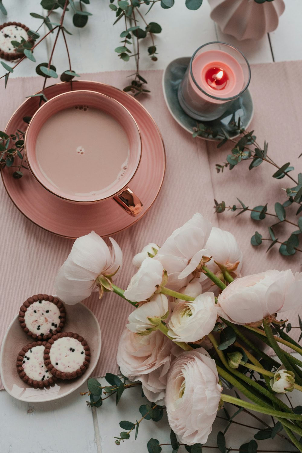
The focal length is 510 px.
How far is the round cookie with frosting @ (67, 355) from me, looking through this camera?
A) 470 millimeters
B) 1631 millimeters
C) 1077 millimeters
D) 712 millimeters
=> A
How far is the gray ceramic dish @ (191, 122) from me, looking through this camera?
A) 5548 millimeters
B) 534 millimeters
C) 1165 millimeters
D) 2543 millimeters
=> B
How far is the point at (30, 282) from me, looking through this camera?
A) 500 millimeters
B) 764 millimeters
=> A
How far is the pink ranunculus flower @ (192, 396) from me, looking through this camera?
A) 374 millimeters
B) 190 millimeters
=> A
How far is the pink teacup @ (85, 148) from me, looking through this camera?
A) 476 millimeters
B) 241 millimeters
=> A
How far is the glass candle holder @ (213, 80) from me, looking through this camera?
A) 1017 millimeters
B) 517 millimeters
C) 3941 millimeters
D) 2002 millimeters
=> B
